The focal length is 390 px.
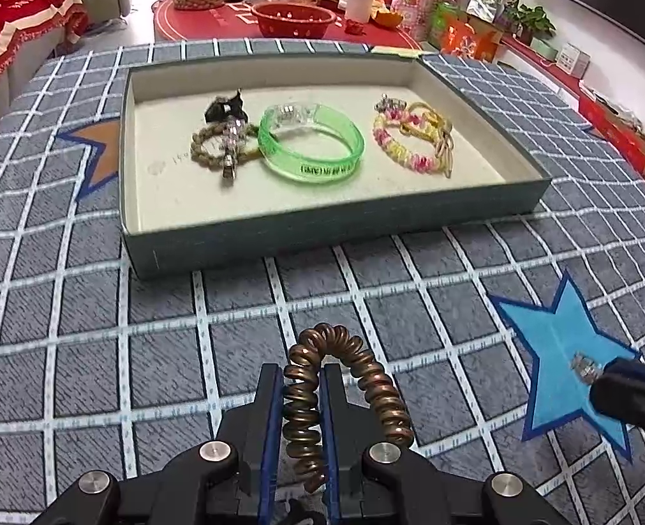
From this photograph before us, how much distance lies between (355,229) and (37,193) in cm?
21.7

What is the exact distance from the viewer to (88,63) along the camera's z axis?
1.172 ft

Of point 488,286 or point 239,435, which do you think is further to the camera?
point 488,286

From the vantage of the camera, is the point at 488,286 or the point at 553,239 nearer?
the point at 488,286

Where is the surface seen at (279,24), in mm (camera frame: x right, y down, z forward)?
(-79, -471, 676)

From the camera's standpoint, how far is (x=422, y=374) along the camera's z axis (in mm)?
179

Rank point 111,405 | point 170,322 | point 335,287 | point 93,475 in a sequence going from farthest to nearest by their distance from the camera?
1. point 335,287
2. point 170,322
3. point 111,405
4. point 93,475

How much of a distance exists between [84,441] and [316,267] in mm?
144

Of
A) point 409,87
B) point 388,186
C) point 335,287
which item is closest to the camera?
point 335,287

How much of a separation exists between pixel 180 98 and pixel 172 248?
0.649 feet

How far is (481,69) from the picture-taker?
508 mm

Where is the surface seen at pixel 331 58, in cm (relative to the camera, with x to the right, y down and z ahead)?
(1.0, -19.7, 34.4)

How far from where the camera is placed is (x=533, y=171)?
10.84 inches

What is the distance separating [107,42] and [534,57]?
95.06 inches

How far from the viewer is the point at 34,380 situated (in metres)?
0.142

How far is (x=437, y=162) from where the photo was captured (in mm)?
285

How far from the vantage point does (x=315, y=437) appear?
0.110 metres

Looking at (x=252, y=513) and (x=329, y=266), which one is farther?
(x=329, y=266)

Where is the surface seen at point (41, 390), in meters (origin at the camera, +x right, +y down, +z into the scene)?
(-0.128, 0.058, 0.140)

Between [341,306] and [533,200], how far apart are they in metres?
0.183

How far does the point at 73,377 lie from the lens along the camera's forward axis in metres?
0.148

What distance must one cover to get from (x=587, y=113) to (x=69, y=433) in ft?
6.294

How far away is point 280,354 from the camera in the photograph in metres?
0.175
